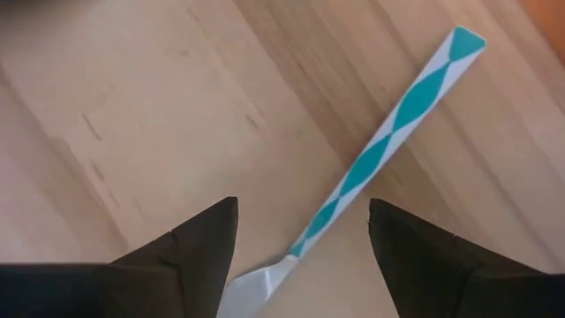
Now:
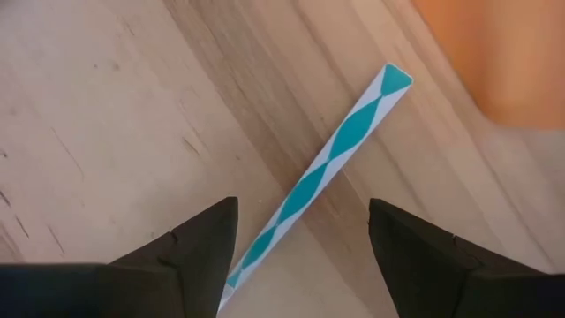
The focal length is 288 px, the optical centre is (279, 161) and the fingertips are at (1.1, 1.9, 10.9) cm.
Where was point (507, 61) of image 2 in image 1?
out of view
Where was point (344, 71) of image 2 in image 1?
[407, 39]
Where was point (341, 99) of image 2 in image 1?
[404, 67]
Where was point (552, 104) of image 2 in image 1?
out of view
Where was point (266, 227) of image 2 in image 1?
[330, 199]
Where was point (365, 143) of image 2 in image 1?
[431, 113]
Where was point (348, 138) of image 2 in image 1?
[412, 108]
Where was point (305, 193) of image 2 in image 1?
[367, 166]
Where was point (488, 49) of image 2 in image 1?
out of view
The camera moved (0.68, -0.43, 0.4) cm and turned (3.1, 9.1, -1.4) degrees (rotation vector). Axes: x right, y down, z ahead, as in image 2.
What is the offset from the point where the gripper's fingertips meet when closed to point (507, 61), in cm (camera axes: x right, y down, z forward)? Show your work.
Match in image 1: out of view, so can't triangulate
Depth by eye ≈ 11.3 cm
Right of the camera ≈ 9.1 cm
Down from the camera ≈ -4.0 cm
From the fingertips = (right, down, depth) − fingertips = (9.1, -4.0, 11.3) − (1.1, 1.9, 10.9) = (8.0, -5.9, 0.4) cm
Between the fingers? no
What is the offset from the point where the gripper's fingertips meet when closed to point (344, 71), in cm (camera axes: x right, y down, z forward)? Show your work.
Match in image 1: (407, 39)
Lens distortion: small
Corrected for the turn = (407, 39) rotated by (-3.1, -9.1, 1.4) degrees = (356, 65)
Disparity in x = 356 − 344 = 12 px
Pixels from centre = 356 − 279 = 77 px
Depth = (focal length × move right − pixels from centre × move ahead) / disparity = (288 × 0.68 − 77 × 0.4) / 12 = (195.84 − 30.8) / 12 = 165.04 / 12 = 13.8 cm
Right of the camera = (x − centre x) × depth / focal length = (344 − 279) × 13.8 / 288 = 3.1 cm
Down from the camera = (y − centre y) × depth / focal length = (71 − 161) × 13.8 / 288 = -4.3 cm
From the fingertips = (right, down, depth) − fingertips = (3.1, -4.3, 13.8) − (1.1, 1.9, 10.9) = (2.0, -6.2, 2.9) cm
Between the fingers? no
